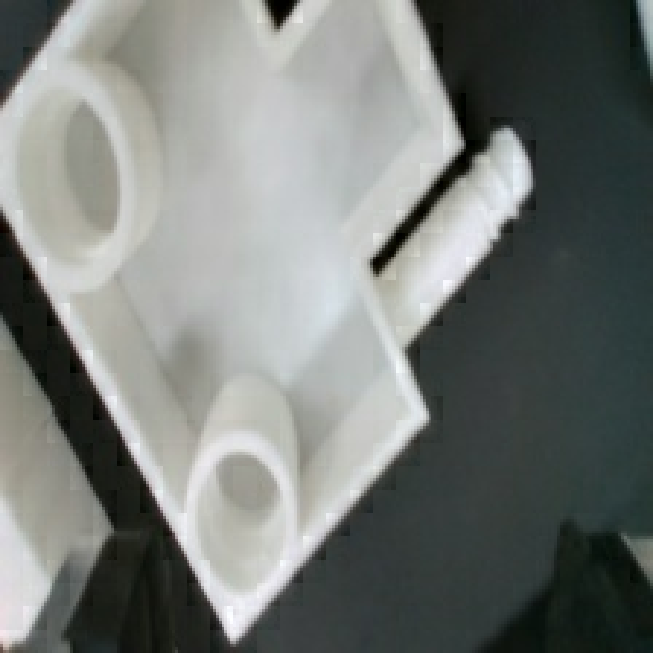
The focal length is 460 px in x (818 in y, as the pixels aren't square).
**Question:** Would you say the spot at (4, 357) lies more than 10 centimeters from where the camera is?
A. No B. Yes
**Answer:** B

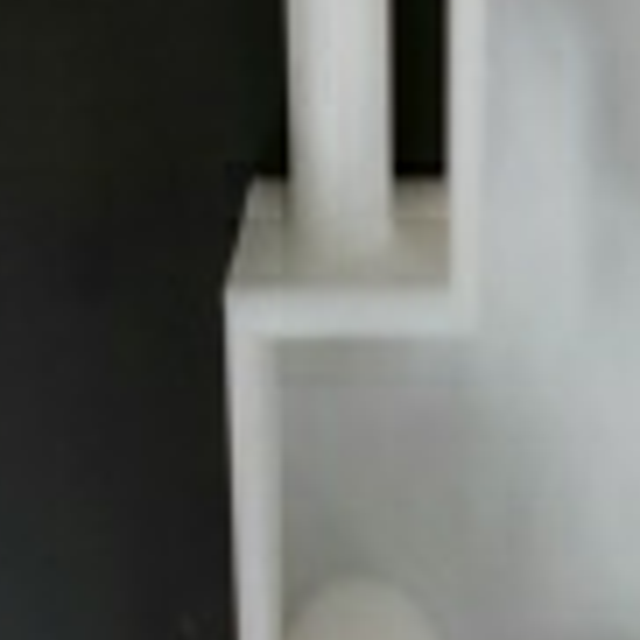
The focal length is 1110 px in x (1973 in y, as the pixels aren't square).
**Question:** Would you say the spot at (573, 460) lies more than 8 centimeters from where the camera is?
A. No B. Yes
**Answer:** B

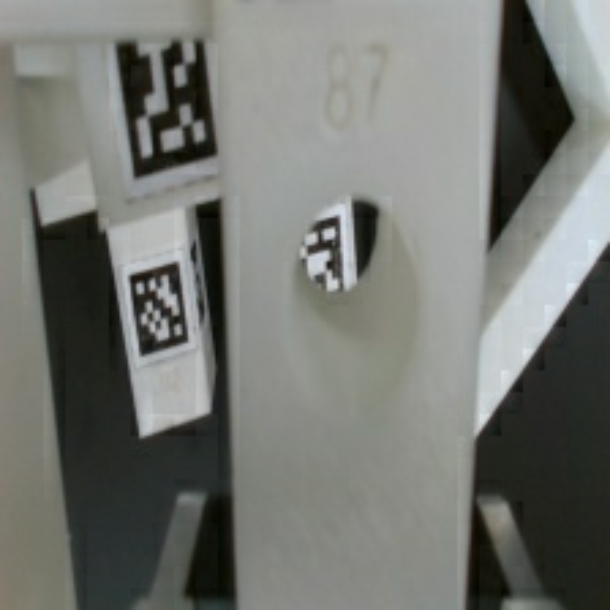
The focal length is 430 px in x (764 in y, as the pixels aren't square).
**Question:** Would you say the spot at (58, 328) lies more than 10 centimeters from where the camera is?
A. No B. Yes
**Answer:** B

